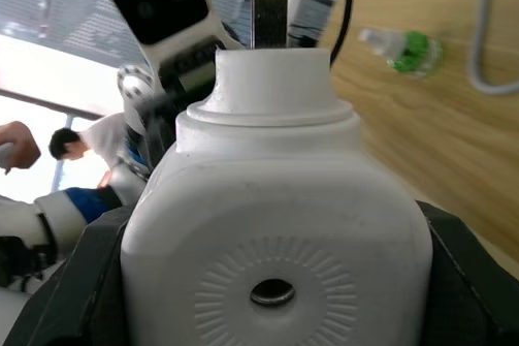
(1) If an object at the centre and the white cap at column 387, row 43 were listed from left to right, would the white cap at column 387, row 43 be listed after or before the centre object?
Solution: after
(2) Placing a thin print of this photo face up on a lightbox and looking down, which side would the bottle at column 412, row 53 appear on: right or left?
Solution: right
